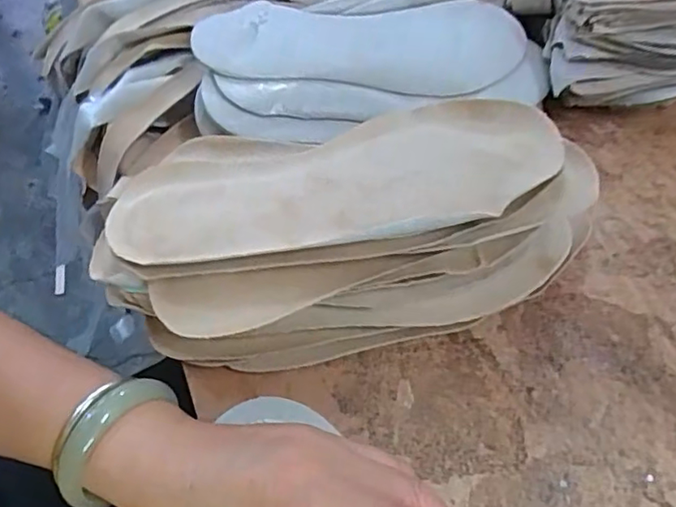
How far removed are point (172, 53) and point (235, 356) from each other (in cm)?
25.2

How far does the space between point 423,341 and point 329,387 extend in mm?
61

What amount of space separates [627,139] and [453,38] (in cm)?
14.2

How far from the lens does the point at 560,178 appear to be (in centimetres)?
34.0

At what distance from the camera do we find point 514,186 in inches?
12.75

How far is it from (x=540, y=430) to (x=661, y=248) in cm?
15.3

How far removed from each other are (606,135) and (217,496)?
0.376 meters

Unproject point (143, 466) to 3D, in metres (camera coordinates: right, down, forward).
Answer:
(-0.084, 0.091, 0.241)

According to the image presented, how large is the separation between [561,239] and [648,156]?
0.131 meters

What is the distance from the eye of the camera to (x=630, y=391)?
33.5 centimetres

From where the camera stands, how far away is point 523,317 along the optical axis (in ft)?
1.183

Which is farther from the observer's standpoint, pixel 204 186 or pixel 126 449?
pixel 204 186

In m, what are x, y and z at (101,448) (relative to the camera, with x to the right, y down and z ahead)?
(-0.106, 0.087, 0.249)

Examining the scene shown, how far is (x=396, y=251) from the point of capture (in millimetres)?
307

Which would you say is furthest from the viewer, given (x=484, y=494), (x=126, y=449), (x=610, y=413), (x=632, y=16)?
(x=632, y=16)

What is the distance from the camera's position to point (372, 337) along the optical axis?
32.8 cm

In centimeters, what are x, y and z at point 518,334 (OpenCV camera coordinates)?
(9.9, 4.8, 35.4)

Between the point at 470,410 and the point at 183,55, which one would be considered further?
the point at 183,55

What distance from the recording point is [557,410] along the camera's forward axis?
326 millimetres

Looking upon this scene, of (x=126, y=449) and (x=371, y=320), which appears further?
(x=371, y=320)

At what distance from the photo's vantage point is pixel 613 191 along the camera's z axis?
42.9 centimetres

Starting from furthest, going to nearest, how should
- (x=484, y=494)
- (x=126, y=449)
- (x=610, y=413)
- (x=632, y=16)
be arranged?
(x=632, y=16), (x=610, y=413), (x=484, y=494), (x=126, y=449)

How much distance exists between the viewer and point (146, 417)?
0.857 feet
